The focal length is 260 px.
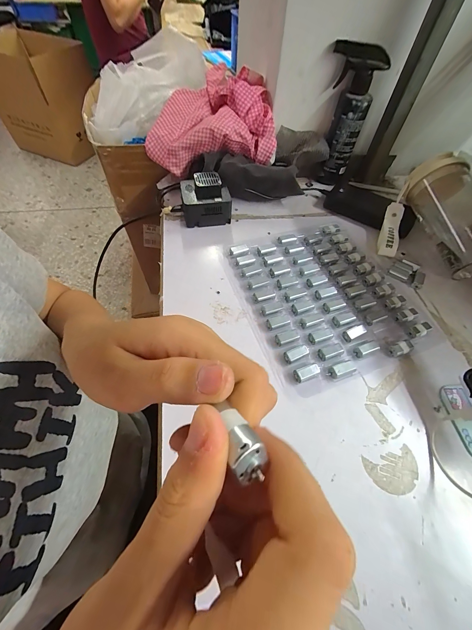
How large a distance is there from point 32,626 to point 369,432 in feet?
1.423

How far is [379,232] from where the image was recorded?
0.450 metres

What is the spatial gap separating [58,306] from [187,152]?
1.176 feet

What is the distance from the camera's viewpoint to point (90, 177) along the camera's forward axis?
1.763 metres

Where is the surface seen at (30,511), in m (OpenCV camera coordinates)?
(-0.141, 0.135, 0.180)

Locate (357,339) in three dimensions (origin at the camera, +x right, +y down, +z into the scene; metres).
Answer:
(0.152, 0.031, 0.328)

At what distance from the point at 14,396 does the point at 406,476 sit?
346 millimetres

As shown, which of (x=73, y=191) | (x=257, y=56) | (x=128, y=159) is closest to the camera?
(x=128, y=159)

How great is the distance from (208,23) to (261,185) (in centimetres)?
127.6

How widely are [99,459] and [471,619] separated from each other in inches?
13.63

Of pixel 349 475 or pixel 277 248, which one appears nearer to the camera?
pixel 349 475

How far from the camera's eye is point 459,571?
22.1 cm

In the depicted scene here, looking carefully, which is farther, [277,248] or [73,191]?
[73,191]

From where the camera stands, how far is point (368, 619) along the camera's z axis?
0.200 meters

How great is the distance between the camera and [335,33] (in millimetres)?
436

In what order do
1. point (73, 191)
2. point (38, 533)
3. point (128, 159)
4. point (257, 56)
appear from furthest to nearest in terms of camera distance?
point (73, 191), point (257, 56), point (128, 159), point (38, 533)

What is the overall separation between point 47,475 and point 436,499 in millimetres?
341

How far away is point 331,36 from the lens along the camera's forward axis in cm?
45.4

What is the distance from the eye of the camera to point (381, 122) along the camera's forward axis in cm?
49.4

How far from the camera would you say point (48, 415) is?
0.206 metres

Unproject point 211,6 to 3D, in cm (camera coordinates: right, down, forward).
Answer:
(-9.9, -126.5, 107.4)

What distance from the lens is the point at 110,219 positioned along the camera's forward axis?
153.2cm
